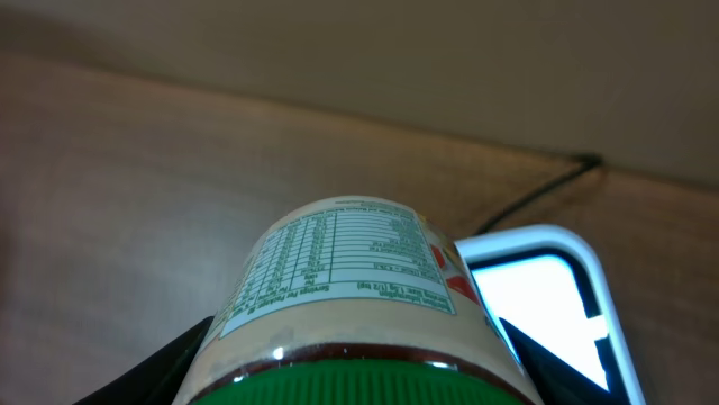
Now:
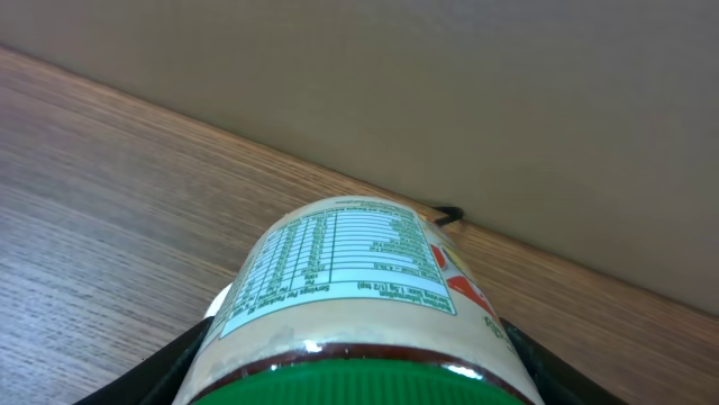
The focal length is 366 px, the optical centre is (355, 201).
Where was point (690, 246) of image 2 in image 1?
out of view
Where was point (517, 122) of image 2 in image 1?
[661, 55]
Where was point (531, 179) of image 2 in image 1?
[686, 111]
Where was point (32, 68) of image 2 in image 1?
[219, 97]
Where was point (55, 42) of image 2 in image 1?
[232, 74]
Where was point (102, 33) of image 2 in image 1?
[264, 59]
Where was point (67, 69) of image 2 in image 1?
[240, 92]
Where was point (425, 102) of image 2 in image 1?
[552, 57]
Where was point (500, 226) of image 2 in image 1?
[650, 166]
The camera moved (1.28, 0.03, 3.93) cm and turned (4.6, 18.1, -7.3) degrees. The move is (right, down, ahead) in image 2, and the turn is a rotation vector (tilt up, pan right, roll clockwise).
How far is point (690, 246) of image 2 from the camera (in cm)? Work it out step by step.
Match in image 1: out of view, so can't triangulate
Depth by eye ≈ 23.1 cm
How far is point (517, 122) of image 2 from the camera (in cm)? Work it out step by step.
Match in image 1: (661, 55)
Lens distortion: small
With the camera's turn undone = (661, 55) rotated by (-4.6, -18.1, 7.3) degrees = (508, 136)
Shift in y = 136 − 122 = 14 px
Pixels from centre = 136 − 201 = -65 px
Depth = (focal length × move down − pixels from centre × move ahead) / shift = (366 × 0.03 − (-65) × 3.93) / 14 = (10.98 − (-255.45)) / 14 = 266.43 / 14 = 19.0 cm
